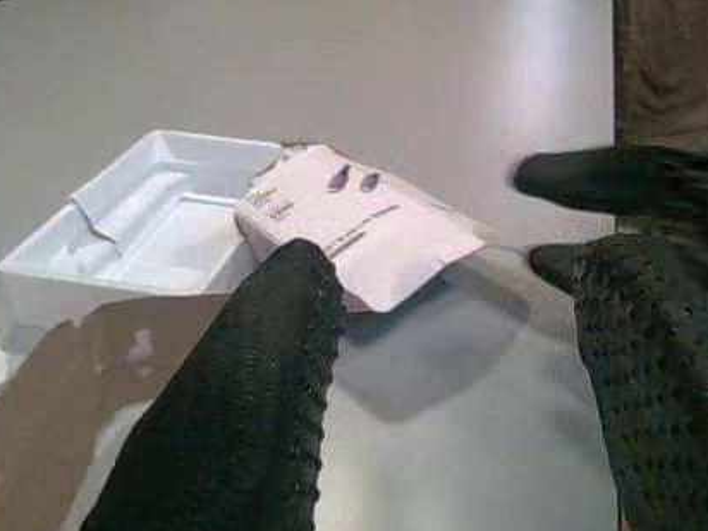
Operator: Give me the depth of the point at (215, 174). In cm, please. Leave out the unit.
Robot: 40.3
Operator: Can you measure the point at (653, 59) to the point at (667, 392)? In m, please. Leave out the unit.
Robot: 1.092
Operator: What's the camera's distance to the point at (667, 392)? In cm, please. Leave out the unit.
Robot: 7.0
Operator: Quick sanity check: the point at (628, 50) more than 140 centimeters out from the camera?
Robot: no
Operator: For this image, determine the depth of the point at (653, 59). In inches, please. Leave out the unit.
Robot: 40.2
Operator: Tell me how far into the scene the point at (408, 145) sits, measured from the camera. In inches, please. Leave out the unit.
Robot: 17.9
